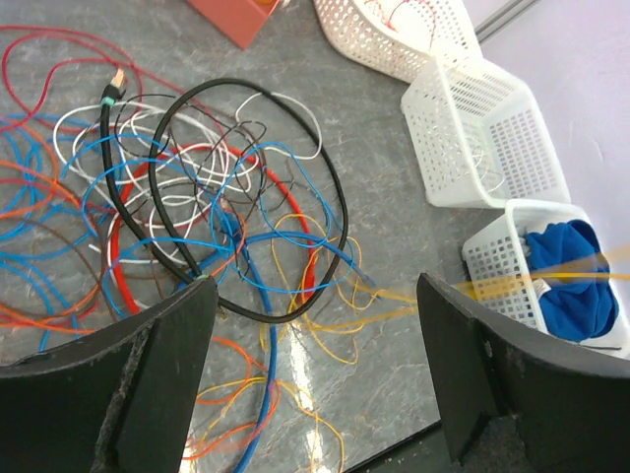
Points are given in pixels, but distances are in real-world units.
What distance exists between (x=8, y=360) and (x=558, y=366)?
0.308 metres

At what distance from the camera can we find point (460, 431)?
105 millimetres

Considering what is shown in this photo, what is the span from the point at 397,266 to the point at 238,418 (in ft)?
0.908

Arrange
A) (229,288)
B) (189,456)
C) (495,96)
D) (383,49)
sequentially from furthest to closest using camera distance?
(495,96)
(383,49)
(229,288)
(189,456)

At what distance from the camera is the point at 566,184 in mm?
718

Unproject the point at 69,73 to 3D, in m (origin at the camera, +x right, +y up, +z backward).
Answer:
(-0.216, 0.141, -0.328)

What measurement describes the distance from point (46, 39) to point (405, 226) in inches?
17.47

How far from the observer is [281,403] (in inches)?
13.80

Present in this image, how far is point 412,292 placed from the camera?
51.3cm

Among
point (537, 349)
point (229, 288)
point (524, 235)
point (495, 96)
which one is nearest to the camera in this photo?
point (537, 349)

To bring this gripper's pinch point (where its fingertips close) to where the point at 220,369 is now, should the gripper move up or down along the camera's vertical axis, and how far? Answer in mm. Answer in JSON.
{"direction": "down", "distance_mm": 93}

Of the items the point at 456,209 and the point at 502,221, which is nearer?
the point at 502,221

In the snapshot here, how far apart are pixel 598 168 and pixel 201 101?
2.397 feet

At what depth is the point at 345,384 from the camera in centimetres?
40.1

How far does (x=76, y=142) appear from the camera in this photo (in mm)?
310

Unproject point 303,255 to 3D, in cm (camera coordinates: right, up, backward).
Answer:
(-1.8, -1.9, -41.7)

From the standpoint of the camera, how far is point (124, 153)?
331 mm

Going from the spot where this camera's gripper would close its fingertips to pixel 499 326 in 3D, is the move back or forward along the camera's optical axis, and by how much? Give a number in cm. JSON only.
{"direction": "back", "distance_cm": 5.7}

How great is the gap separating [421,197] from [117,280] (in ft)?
1.463

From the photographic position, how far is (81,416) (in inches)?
2.56

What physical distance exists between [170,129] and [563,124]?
76.2 centimetres

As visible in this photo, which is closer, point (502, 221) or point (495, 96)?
point (502, 221)

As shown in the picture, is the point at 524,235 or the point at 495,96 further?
the point at 495,96

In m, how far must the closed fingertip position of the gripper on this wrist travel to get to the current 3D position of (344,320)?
0.288

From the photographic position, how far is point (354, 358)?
1.375 feet

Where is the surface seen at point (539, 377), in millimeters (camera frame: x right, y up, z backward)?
(38, -24, -67)

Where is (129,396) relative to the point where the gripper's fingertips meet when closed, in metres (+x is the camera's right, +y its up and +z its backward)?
(-0.039, -0.015, 0.068)
